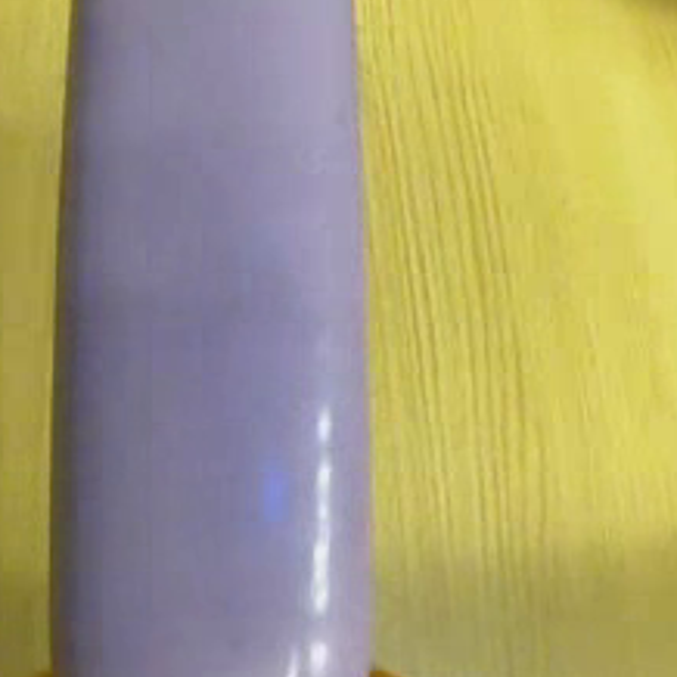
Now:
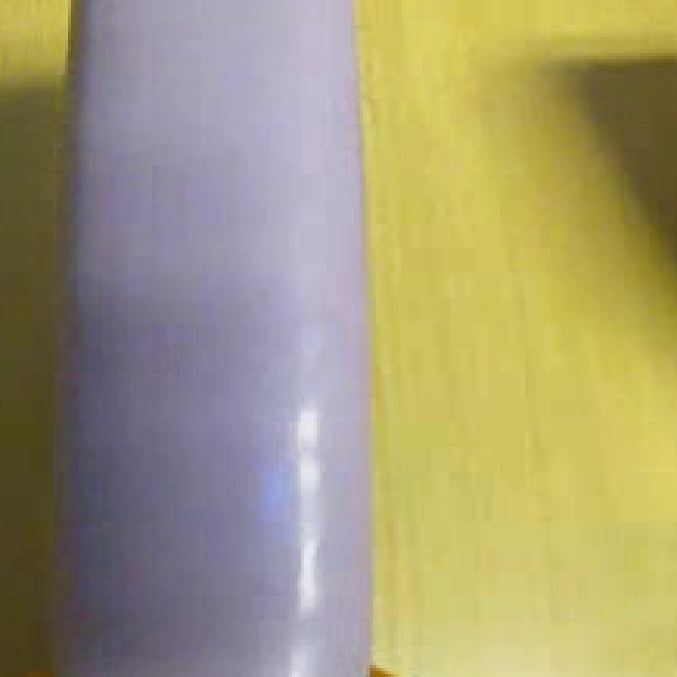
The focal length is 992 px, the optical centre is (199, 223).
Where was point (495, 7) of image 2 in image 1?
hidden
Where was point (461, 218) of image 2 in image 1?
hidden
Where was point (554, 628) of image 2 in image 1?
hidden
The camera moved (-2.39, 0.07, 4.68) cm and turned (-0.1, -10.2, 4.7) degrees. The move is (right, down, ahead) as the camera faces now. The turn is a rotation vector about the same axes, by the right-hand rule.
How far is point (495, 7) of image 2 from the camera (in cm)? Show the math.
In image 1: hidden, so can't triangulate
Estimated depth ≈ 28.6 cm
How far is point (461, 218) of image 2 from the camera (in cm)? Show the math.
In image 1: hidden, so can't triangulate
Estimated depth ≈ 24.6 cm
